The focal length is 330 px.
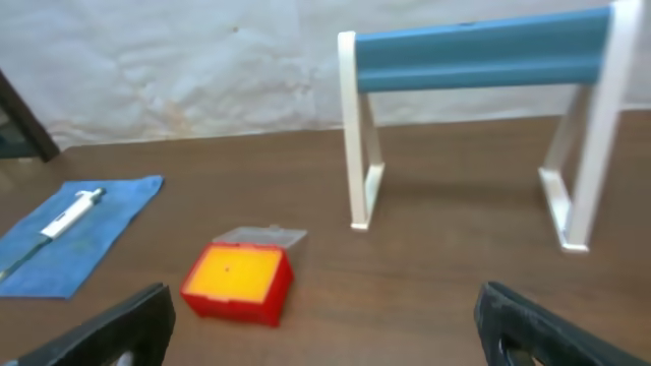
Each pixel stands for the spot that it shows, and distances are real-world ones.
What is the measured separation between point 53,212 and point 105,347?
0.857 metres

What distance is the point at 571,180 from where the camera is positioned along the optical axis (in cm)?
52.3

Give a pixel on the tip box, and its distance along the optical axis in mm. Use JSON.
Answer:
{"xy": [236, 280], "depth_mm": 424}

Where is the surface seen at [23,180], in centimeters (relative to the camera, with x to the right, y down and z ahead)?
(-80.8, -1.2, 89.0)

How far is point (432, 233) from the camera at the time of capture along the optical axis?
49.5 centimetres

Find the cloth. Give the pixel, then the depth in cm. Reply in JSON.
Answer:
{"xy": [93, 244], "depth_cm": 61.9}

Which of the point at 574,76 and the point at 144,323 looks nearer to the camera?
the point at 144,323

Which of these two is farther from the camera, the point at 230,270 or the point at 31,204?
the point at 31,204

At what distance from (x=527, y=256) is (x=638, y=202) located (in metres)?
0.192

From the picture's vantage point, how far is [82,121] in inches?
37.36

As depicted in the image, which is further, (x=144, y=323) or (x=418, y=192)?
(x=418, y=192)

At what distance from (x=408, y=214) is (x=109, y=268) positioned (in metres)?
0.512

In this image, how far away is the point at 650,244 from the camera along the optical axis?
16.35 inches

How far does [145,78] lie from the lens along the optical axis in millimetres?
817

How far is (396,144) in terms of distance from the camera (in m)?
0.692

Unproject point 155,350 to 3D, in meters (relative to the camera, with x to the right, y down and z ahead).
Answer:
(-0.046, 0.045, 0.090)

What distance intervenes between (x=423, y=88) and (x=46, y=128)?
1.131 meters

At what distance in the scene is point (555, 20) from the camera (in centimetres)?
33.9

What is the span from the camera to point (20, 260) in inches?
24.43
